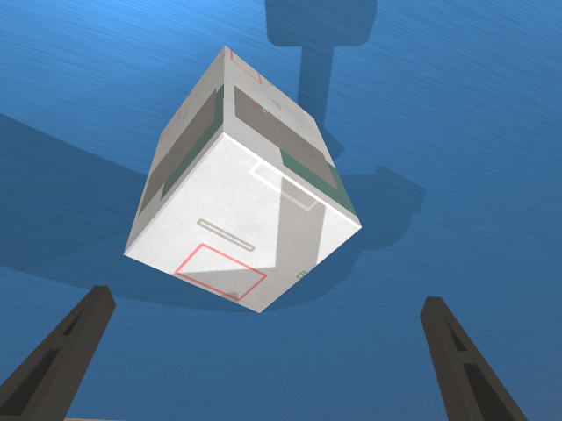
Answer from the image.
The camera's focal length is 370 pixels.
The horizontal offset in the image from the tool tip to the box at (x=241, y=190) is 0.8 cm left.
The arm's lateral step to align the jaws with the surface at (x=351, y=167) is 4.4 cm right.
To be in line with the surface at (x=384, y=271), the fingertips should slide 8.3 cm right.
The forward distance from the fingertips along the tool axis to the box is 1.8 cm.
